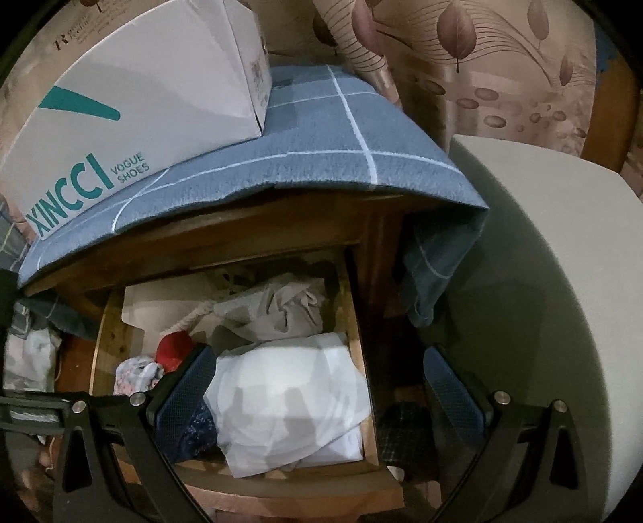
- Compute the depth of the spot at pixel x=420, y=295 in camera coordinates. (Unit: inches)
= 7.4
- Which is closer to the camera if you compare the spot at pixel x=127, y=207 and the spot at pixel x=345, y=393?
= spot at pixel x=127, y=207
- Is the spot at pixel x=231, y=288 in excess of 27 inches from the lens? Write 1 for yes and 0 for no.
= 0
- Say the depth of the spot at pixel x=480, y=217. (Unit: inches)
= 4.0
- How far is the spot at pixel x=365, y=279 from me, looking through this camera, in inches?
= 9.2
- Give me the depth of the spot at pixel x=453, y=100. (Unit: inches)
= 10.5
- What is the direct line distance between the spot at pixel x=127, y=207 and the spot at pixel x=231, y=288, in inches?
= 9.4
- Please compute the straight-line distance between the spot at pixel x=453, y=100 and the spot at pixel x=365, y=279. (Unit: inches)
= 12.2
